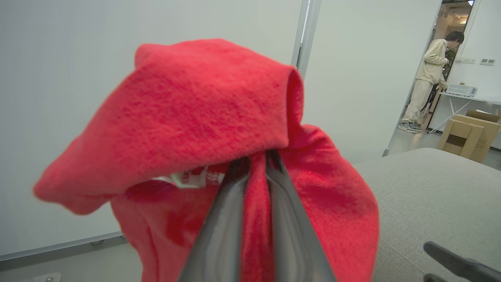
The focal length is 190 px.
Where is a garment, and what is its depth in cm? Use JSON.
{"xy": [421, 90], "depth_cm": 295.7}
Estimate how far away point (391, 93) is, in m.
1.101
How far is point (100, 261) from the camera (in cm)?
56.8
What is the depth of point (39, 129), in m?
0.416
